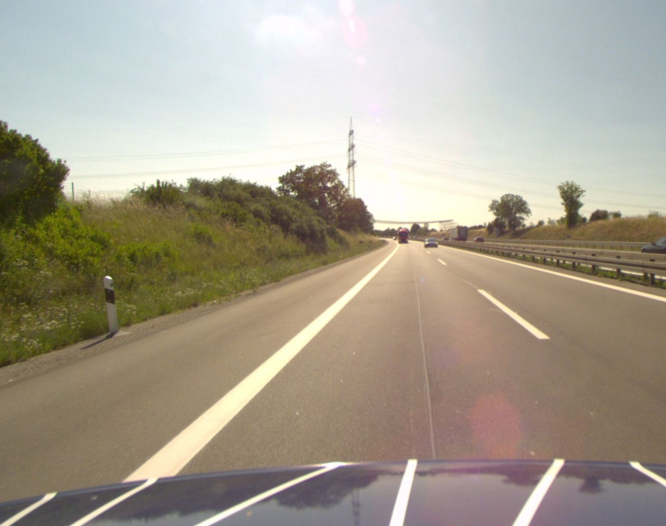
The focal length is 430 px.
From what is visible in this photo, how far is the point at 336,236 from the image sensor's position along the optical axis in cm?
5716

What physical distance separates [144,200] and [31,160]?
40.0ft

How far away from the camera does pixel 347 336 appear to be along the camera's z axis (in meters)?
7.63

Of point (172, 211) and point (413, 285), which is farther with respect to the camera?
point (172, 211)

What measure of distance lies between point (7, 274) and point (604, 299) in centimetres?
1359

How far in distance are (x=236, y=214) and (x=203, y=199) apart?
211cm

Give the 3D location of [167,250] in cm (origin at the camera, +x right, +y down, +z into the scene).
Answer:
(-578, -49, 1736)

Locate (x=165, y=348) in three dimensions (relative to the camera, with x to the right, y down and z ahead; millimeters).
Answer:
(-2612, 1380, 7811)

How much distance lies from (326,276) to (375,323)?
1187 centimetres

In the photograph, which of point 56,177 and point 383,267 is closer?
point 56,177

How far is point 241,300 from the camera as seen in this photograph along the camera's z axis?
1362 centimetres

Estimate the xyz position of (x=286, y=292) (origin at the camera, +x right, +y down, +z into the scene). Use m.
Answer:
(-1.34, 0.95, 14.83)

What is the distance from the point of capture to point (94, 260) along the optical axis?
1407 cm

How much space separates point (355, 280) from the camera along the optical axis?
56.7ft

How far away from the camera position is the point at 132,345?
27.3 feet

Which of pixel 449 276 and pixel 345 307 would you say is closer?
pixel 345 307

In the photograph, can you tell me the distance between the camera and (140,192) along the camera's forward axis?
2695cm

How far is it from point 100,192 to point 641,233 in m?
46.4

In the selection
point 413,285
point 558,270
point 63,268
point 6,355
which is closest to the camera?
point 6,355

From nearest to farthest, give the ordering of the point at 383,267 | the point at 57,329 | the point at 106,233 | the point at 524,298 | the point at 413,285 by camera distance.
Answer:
the point at 57,329 < the point at 524,298 < the point at 413,285 < the point at 106,233 < the point at 383,267

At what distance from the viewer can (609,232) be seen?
155 feet

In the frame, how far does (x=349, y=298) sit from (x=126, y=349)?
18.9 ft

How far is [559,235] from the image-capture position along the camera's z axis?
207ft
